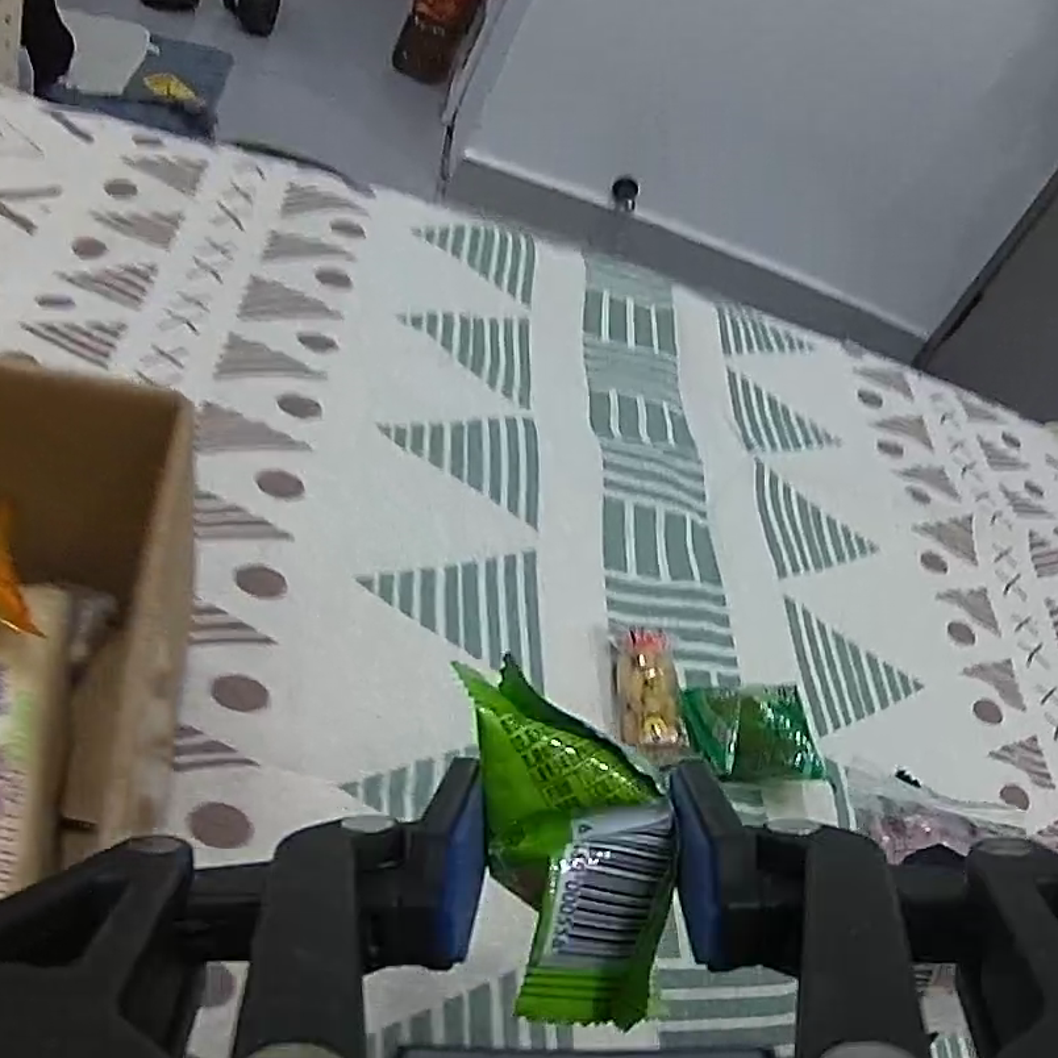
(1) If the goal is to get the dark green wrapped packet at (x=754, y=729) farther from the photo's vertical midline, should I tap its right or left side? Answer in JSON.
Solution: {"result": "left"}
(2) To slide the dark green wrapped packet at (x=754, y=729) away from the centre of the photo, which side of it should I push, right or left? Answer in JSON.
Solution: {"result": "left"}
